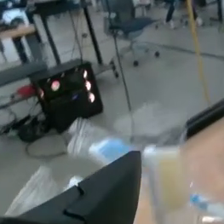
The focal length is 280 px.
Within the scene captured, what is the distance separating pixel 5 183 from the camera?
78.43 inches

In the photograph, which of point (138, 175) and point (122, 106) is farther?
point (122, 106)

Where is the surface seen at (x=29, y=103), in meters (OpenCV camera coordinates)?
(-0.751, -0.080, 2.863)

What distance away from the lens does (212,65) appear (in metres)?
2.900

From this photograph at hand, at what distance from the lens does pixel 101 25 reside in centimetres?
371.9

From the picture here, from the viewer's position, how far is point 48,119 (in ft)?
8.142

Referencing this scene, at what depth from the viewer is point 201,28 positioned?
451.9 cm

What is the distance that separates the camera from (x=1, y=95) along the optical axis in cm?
283.4

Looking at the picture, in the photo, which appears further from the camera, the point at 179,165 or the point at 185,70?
the point at 185,70

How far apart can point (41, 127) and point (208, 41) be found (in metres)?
2.583

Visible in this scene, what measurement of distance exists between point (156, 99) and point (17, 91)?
1.211 m

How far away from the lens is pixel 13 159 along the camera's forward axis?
2.247m

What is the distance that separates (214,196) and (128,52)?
12.602 feet

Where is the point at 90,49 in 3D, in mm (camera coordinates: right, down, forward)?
(-238, -759, 3523)

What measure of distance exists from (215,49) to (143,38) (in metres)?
1.532

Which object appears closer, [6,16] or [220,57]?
[6,16]

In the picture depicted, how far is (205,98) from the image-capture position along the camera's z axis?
89.94 inches
